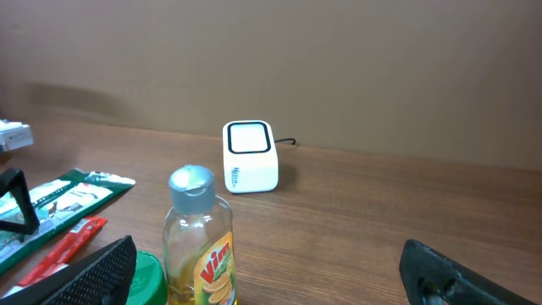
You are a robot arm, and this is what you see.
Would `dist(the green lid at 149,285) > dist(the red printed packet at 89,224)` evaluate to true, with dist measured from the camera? No.
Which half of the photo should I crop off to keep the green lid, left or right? Right.
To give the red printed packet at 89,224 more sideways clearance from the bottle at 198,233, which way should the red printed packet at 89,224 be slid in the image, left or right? Left.
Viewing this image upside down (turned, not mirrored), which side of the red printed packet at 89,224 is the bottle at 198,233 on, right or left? Left.
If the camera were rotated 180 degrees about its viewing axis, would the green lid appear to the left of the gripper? No.
